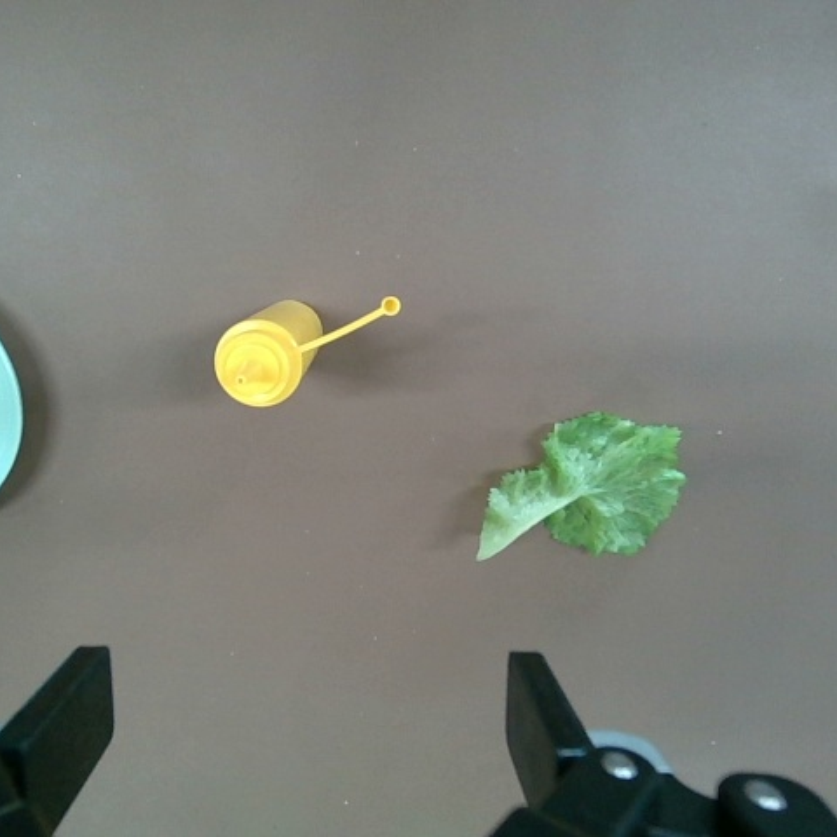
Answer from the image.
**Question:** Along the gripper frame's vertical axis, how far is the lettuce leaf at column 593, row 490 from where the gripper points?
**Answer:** Shift 0.031 m down.

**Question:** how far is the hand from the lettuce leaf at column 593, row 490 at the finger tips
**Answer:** Something like 0.382 m.

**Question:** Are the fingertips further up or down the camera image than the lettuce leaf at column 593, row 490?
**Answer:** In the camera image, the fingertips appear further down.

